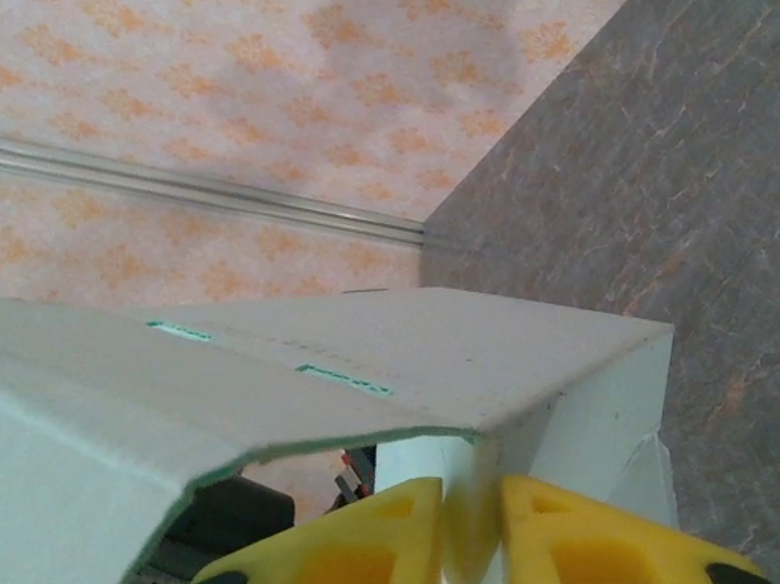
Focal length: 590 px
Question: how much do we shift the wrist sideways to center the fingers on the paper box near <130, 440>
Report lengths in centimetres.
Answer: About 3.1 centimetres left.

